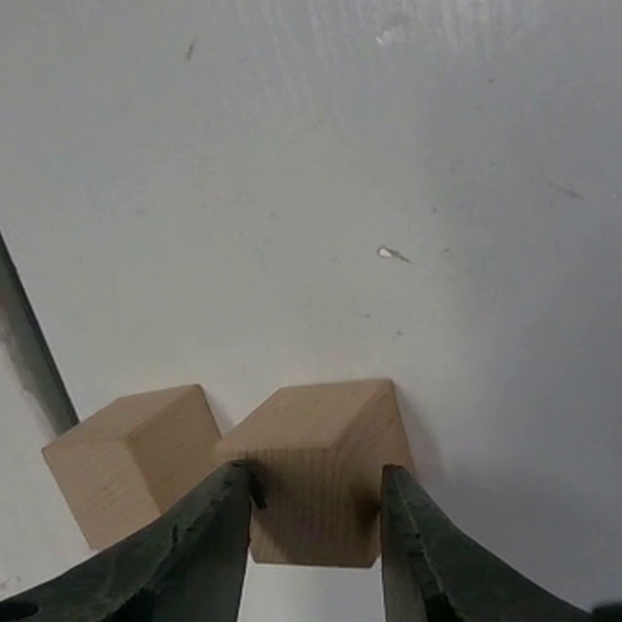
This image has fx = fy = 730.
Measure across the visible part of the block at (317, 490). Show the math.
Actual size ~ 3.9 cm
Opposite edges: (309, 387), (323, 565)
Apparent size = sqrt((323 - 309)**2 + (565 - 387)**2) = 179 px
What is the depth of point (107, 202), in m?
0.173
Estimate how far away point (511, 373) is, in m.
0.147
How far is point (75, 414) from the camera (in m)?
0.215
